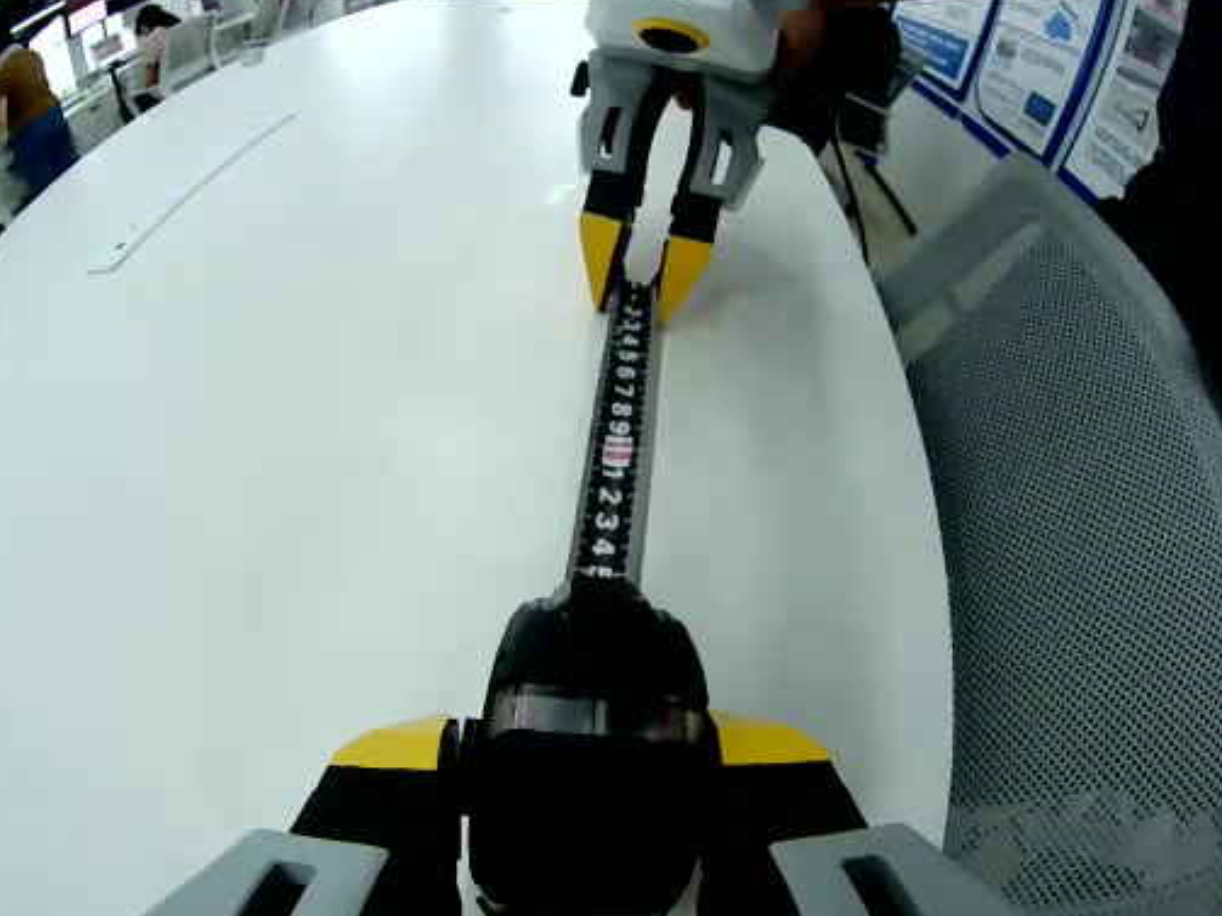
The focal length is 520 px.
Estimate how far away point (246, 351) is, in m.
0.218
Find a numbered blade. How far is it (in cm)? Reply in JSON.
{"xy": [613, 504], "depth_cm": 19.4}
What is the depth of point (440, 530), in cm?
18.4
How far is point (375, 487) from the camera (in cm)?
19.0
